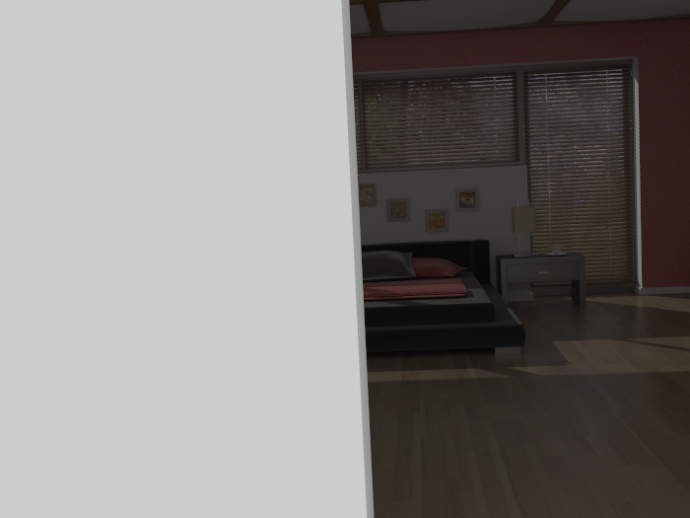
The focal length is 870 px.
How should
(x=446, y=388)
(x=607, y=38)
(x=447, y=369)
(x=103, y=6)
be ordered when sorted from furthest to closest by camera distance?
(x=607, y=38) > (x=447, y=369) > (x=446, y=388) > (x=103, y=6)

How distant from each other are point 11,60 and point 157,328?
534mm

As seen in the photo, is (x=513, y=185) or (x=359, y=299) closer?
(x=359, y=299)

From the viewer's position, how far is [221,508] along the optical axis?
5.22 ft

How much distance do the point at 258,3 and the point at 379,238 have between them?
635cm

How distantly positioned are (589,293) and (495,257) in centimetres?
102

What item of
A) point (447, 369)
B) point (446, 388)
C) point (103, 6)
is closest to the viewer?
point (103, 6)

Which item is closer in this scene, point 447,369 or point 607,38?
point 447,369

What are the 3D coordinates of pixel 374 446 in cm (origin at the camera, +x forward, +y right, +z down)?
(362, 12, 78)

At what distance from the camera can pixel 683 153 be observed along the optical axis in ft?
25.1

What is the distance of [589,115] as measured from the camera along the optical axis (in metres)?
7.88

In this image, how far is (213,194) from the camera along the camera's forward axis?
154 centimetres

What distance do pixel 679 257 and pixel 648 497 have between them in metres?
5.31

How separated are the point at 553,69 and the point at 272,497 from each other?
22.8ft

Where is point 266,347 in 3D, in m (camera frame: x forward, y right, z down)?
(1.56, -0.14, 0.16)

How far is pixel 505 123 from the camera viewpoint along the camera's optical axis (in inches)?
315

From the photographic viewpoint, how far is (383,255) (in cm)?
715

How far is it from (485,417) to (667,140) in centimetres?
465

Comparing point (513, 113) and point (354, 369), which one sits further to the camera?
point (513, 113)

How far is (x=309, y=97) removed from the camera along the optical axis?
4.97 feet

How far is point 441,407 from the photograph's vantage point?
13.8 feet

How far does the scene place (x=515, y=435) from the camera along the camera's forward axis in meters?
3.67

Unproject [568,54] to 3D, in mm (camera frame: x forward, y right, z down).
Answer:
(7670, 1962, -1792)
